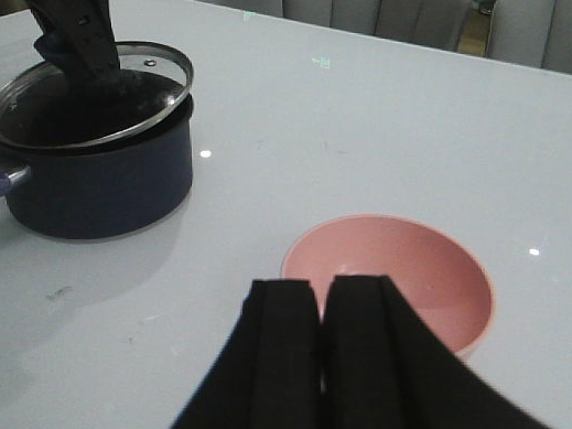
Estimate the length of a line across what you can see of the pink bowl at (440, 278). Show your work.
Real size ≈ 13.1 cm
Opposite edges: (294, 245), (493, 306)
Size in pixels = sqrt((493 - 294)^2 + (306 - 245)^2) = 208 px
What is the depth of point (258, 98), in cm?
70.5
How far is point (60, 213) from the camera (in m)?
0.429
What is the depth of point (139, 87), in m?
0.466
